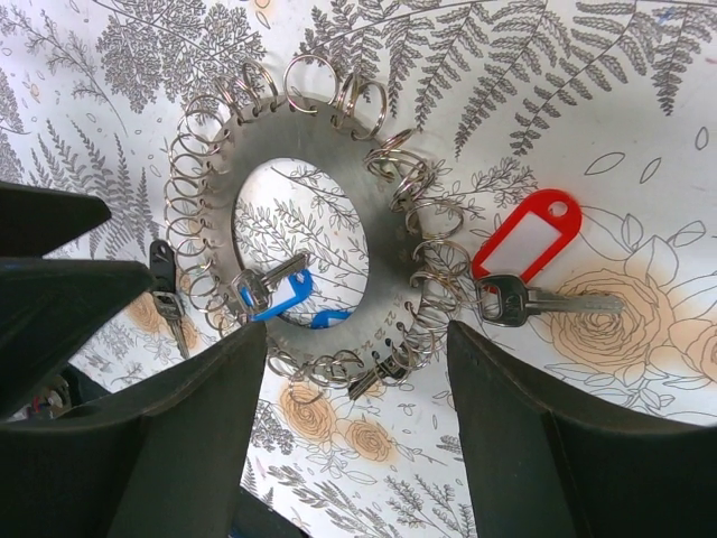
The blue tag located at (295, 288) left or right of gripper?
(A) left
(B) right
A
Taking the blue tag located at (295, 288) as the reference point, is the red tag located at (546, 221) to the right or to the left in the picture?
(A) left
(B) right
B
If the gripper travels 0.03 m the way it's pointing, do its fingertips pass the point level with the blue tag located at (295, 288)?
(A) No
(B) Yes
A
